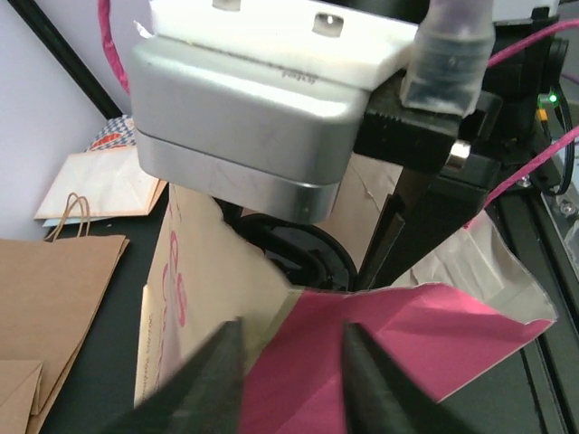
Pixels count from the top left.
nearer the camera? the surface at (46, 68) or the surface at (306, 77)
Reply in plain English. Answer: The surface at (306, 77).
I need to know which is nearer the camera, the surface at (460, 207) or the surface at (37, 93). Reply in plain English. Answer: the surface at (460, 207)
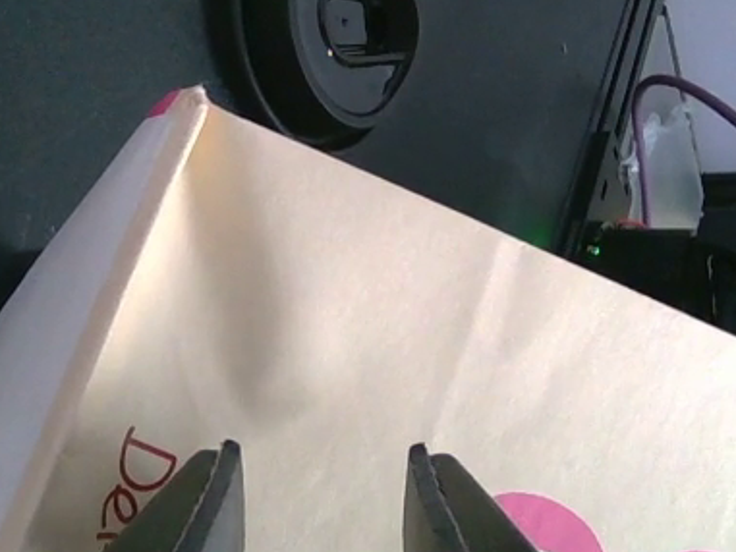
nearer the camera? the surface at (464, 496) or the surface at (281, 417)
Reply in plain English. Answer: The surface at (464, 496).
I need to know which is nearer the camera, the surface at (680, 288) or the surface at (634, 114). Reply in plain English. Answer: the surface at (680, 288)
